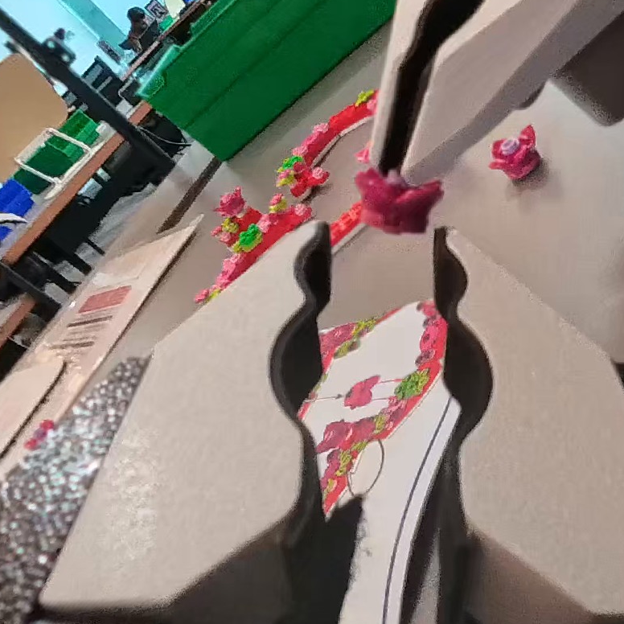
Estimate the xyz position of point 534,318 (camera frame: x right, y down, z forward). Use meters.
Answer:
(0.036, 0.001, 0.101)

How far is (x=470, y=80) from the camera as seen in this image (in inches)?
5.15

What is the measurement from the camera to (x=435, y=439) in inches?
7.70

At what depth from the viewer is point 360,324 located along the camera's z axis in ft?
0.907

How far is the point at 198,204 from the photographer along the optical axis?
0.626 metres

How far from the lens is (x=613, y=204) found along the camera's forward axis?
0.694ft

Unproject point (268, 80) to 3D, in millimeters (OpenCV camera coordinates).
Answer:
(-38, -220, 612)

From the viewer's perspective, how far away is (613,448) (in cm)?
7.8

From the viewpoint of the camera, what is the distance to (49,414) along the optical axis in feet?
1.652

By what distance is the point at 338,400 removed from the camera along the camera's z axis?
0.248m

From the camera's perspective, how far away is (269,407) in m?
0.088

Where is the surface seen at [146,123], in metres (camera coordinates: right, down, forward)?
(-0.529, -0.620, 2.165)
